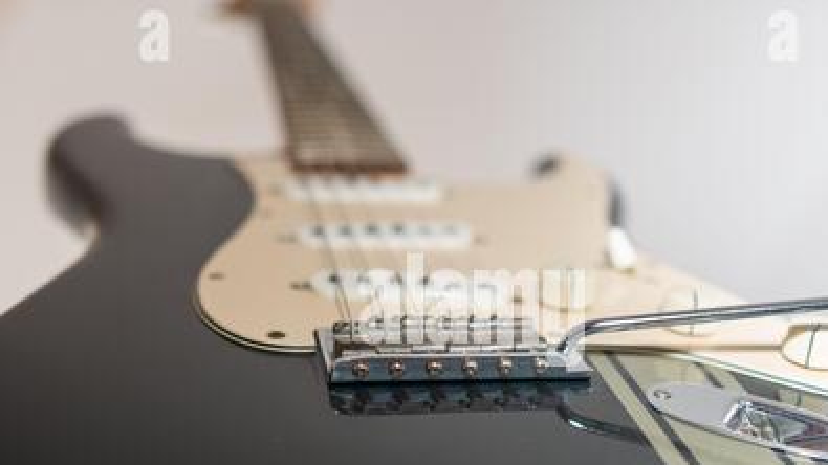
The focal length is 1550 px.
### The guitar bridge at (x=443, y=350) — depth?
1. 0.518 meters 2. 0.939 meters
1

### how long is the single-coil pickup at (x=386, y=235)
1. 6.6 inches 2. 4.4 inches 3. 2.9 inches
3

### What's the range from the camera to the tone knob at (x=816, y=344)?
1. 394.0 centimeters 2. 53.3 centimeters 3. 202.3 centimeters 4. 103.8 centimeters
2

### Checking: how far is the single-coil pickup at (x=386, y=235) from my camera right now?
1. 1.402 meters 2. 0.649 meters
2

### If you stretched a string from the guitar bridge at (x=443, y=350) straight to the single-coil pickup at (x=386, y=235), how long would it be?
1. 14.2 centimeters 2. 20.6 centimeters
1

